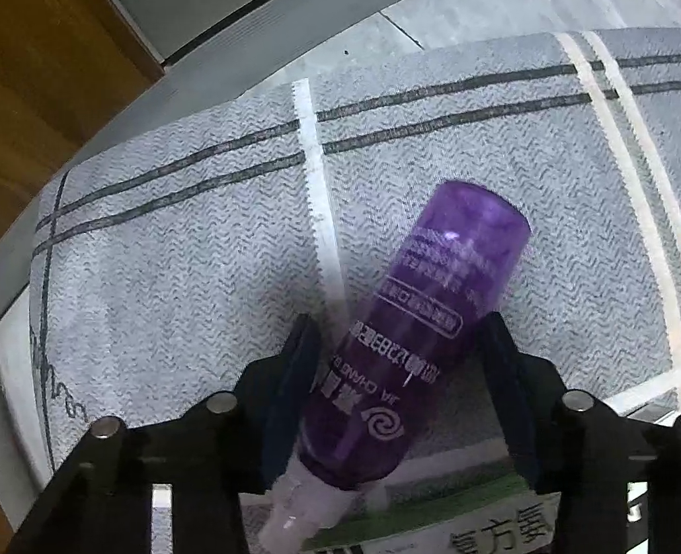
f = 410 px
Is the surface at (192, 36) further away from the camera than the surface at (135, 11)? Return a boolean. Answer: true
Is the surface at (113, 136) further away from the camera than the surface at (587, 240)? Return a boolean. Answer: true
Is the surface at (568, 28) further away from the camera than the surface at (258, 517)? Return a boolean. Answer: true
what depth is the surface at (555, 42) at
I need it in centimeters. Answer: approx. 13.5 cm
